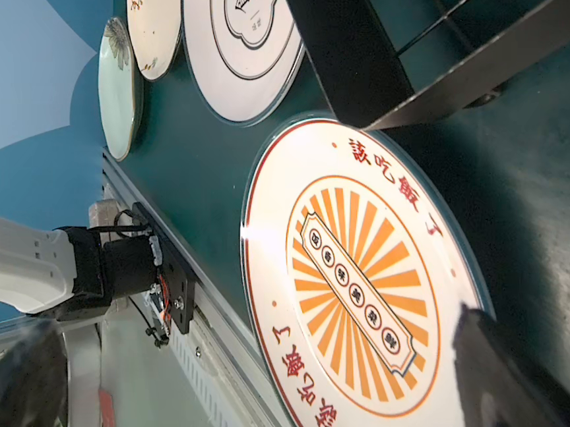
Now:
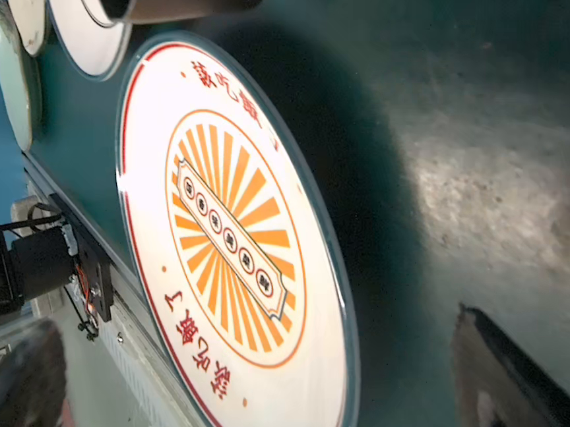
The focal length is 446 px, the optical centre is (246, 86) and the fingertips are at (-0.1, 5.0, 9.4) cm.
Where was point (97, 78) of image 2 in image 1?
[236, 123]
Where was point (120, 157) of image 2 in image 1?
[247, 199]
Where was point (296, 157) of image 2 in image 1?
[464, 247]
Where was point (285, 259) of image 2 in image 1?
[419, 325]
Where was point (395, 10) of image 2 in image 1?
out of view
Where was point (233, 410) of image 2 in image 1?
out of view
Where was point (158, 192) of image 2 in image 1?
[278, 234]
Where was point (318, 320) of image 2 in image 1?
[448, 386]
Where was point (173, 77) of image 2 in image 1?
[322, 144]
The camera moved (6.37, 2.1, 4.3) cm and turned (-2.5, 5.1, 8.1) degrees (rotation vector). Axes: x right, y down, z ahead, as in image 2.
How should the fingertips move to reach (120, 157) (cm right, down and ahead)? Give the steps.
In image 1: (247, 199)
Lens distortion: small
Corrected for the turn = (247, 199) rotated by (2.5, -5.1, -8.1) degrees = (222, 180)
Disparity in x = 222 - 120 = 102 px
Pixels from centre = 222 - 246 = -24 px
Depth = (focal length * move right - pixels from centre * move ahead) / disparity = (446 * 6.37 - (-24) * 4.3) / 102 = (2841.02 - (-103.2)) / 102 = 2944.22 / 102 = 28.9 cm
Right of the camera ~ -8.2 cm
Down from the camera ~ 4.3 cm
From the fingertips = (right, down, depth) - fingertips = (-8.2, 4.3, 28.9) - (-0.1, 5.0, 9.4) = (-8.1, -0.7, 19.5) cm
Is that point where the fingertips would close? no
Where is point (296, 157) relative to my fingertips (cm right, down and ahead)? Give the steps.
In image 1: (464, 247)
Lens distortion: small
Corrected for the turn = (464, 247) rotated by (2.5, -5.1, -8.1) degrees = (432, 192)
Disparity in x = 432 - 296 = 136 px
Pixels from centre = 432 - 246 = 186 px
Depth = (focal length * move right - pixels from centre * move ahead) / disparity = (446 * 6.37 - 186 * 4.3) / 136 = (2841.02 - 799.8) / 136 = 2041.22 / 136 = 15.0 cm
Right of the camera ~ 1.7 cm
Down from the camera ~ 2.2 cm
From the fingertips = (right, down, depth) - fingertips = (1.7, 2.2, 15.0) - (-0.1, 5.0, 9.4) = (1.8, -2.8, 5.6) cm
Is that point where the fingertips would close? no
